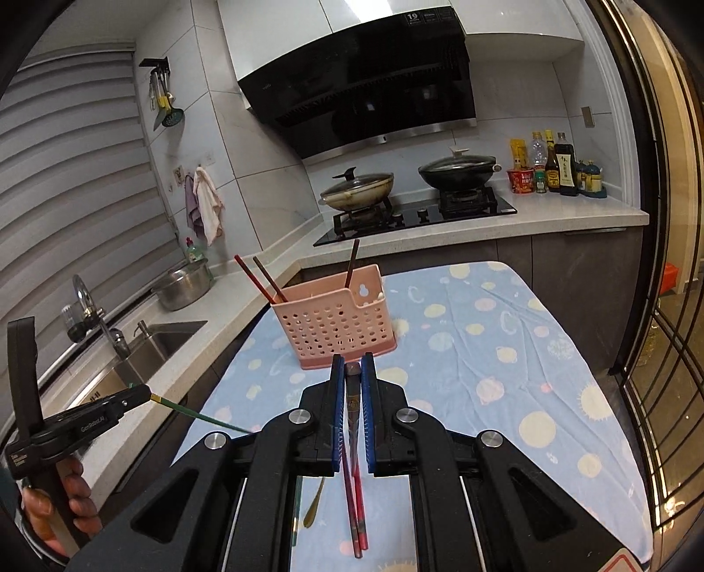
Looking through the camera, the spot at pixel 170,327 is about 769 millimeters away.
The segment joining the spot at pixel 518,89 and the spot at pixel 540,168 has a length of 427 millimeters.
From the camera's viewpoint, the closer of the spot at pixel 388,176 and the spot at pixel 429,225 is the spot at pixel 429,225.
